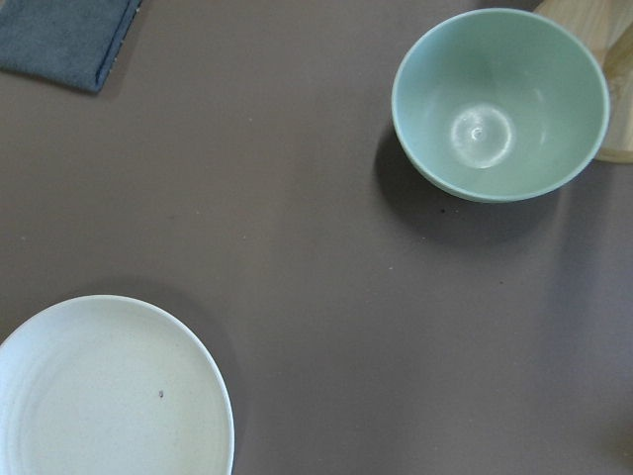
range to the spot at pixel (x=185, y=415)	325 mm
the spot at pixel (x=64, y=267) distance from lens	367 mm
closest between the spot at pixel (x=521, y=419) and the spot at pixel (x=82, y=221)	the spot at pixel (x=521, y=419)
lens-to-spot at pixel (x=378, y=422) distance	316 mm
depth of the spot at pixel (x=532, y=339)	314 mm
